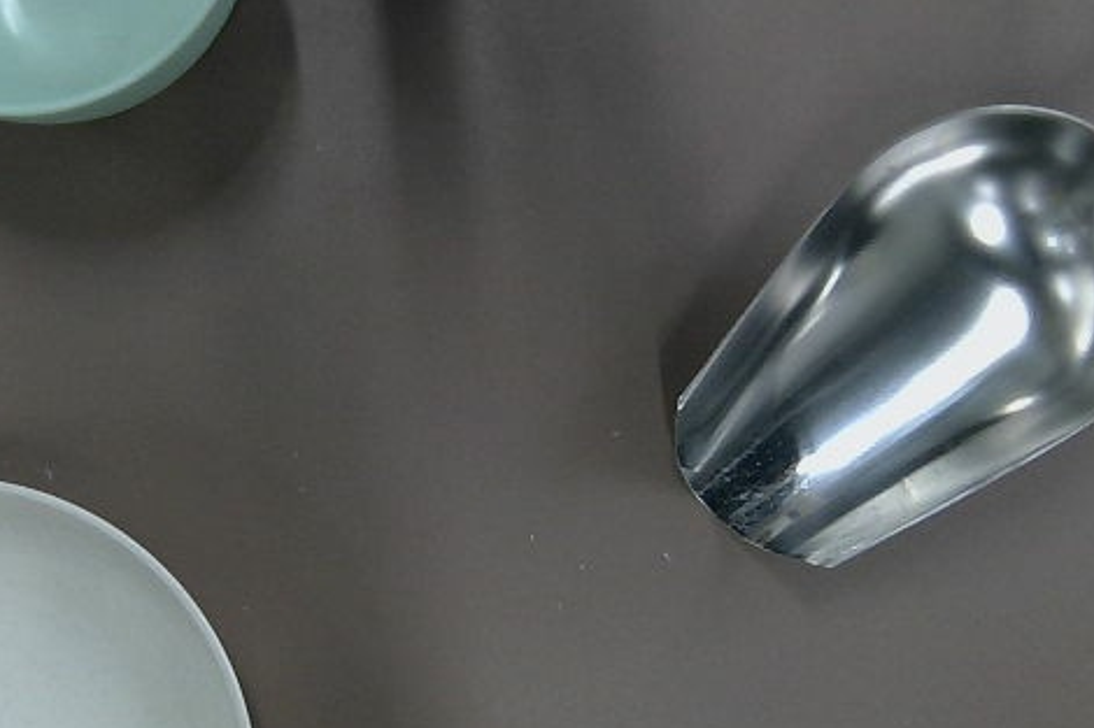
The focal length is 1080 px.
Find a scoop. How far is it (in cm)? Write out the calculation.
Position in the image: (974, 303)
Endpoints: (866, 168), (1028, 458)
Span in the image = √((1028 - 866)² + (458 - 168)²) = 332 px
Actual span ≈ 9.9 cm
Depth = focal length × actual span / span in the image = 1080 × 9.9 / 332 = 32.2 cm
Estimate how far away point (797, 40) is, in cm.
34.5
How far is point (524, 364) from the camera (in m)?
0.353
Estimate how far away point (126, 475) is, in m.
0.364
